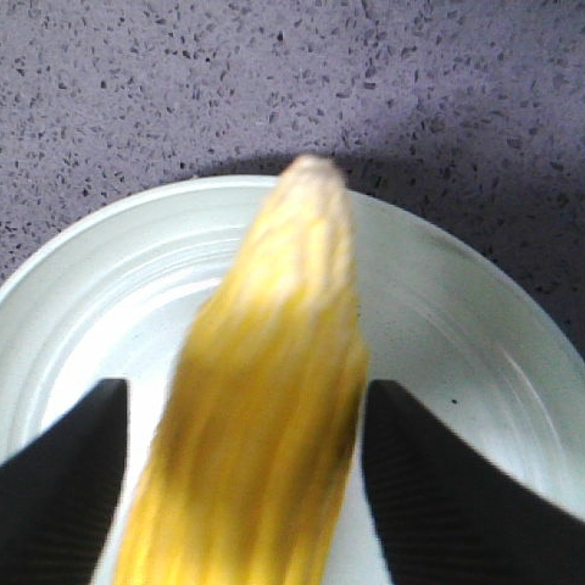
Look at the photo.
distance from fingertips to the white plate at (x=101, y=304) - 9.3 cm.
